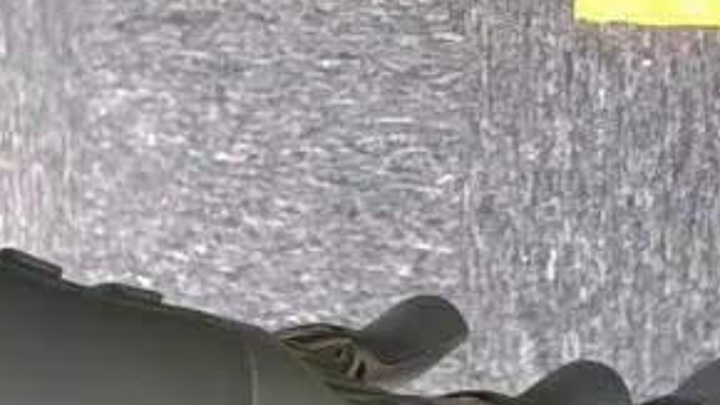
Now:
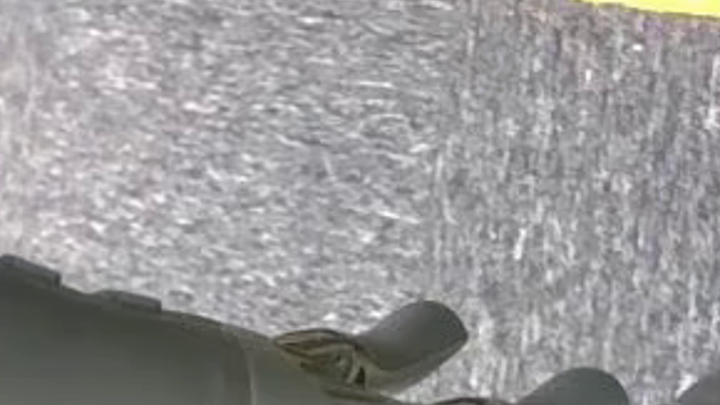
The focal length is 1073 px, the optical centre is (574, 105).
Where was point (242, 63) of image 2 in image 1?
[266, 110]
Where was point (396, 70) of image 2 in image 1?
[414, 105]
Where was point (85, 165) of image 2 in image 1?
[127, 222]
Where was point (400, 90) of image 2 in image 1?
[421, 124]
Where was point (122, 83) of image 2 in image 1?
[154, 139]
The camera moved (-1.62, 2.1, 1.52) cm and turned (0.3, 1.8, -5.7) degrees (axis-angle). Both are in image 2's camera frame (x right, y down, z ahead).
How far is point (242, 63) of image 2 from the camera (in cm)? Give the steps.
In image 1: (266, 110)
Lens distortion: small
Corrected for the turn = (266, 110) rotated by (-0.3, -1.8, 5.7) degrees = (230, 83)
Parallax in y = 83 − 63 = 20 px
Pixels from centre = 83 − 105 = -22 px
Depth = (focal length × move down − pixels from centre × move ahead) ÷ parallax = (1073 × 2.1 − (-22) × 1.52) ÷ 20 = (2253.3 − (-33.44)) ÷ 20 = 2286.74 ÷ 20 = 114.3 cm
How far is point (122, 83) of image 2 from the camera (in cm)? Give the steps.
In image 1: (154, 139)
Lens distortion: small
Corrected for the turn = (154, 139) rotated by (-0.3, -1.8, 5.7) degrees = (113, 101)
Parallax in y = 101 − 83 = 18 px
Pixels from centre = 101 − 105 = -4 px
Depth = (focal length × move down − pixels from centre × move ahead) ÷ parallax = (1073 × 2.1 − (-4) × 1.52) ÷ 18 = (2253.3 − (-6.08)) ÷ 18 = 2259.38 ÷ 18 = 125.5 cm
